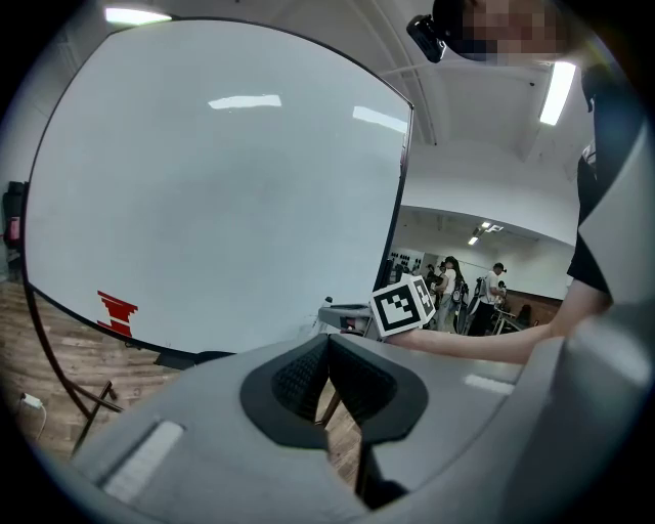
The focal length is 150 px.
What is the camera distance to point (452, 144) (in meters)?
1.787

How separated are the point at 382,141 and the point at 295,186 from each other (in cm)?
28.9

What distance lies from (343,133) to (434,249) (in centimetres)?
410.0

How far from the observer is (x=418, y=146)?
7.130 feet

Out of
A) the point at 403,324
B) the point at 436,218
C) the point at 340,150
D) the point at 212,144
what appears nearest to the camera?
the point at 403,324

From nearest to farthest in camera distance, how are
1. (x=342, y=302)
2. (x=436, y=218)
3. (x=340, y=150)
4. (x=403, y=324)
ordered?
(x=403, y=324) < (x=340, y=150) < (x=342, y=302) < (x=436, y=218)

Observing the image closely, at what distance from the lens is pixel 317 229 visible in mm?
331

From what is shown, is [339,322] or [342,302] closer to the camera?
[339,322]

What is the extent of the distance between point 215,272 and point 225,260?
1.26 inches

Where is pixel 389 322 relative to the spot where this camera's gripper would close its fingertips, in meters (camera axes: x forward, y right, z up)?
(0.089, 0.081, -0.038)

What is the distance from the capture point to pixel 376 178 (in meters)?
0.369

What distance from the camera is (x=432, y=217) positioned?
3.407 meters

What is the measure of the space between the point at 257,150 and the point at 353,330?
37.5cm

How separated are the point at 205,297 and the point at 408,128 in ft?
2.419

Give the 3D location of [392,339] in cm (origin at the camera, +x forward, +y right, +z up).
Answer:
(20.7, 10.0, -12.3)

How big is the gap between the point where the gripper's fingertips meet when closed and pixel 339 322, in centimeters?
16.3

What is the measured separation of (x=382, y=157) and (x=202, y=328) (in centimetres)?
60.4

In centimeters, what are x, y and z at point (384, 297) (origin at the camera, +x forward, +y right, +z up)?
(20.9, 8.3, -5.6)

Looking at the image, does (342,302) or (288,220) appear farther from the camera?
(342,302)

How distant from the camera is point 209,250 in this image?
249mm

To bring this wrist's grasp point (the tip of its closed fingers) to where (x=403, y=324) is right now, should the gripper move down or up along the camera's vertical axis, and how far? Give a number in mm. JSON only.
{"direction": "down", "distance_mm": 39}

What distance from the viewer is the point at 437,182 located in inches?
79.35

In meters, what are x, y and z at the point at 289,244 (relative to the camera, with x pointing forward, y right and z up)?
(0.311, -0.076, 0.029)

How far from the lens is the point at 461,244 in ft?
9.917

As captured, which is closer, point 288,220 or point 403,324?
point 403,324

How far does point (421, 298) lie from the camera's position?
0.192 metres

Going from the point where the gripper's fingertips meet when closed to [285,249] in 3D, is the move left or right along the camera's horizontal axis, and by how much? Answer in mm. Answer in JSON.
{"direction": "left", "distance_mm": 92}
